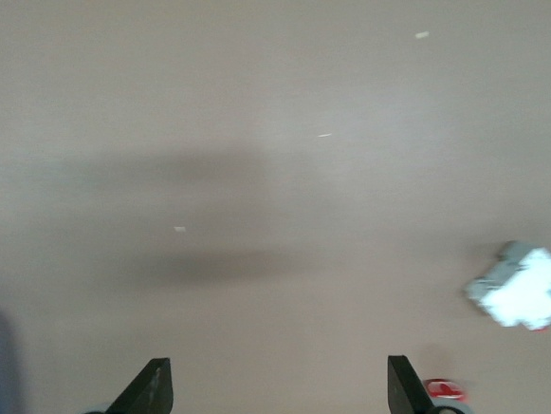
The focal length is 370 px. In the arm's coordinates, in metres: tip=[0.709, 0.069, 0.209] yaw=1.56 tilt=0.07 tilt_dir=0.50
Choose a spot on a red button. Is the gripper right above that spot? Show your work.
Red button: pixel (442, 387)
Where the gripper would land: (283, 252)
Gap right in the image: about 0.169 m
Gap up in the image: about -0.154 m
Image right, in the arm's axes = (cos(yaw), sin(yaw)) = (cos(1.56), sin(1.56)) = (0.011, 1.000)
Image up, in the arm's axes = (-sin(yaw), cos(yaw)) = (-1.000, 0.011)
Move = gap right * image right + gap up * image up = 0.169 * (0.011, 1.000) + (-0.154) * (-1.000, 0.011) = (0.156, 0.167) m
Target = tip + move = (0.709, 0.069) + (0.156, 0.167) = (0.865, 0.236) m
Length of the move = sqrt(0.156^2 + 0.167^2) = 0.229 m
Lined up (within 0.02 m)? 0.229 >= 0.02, so no
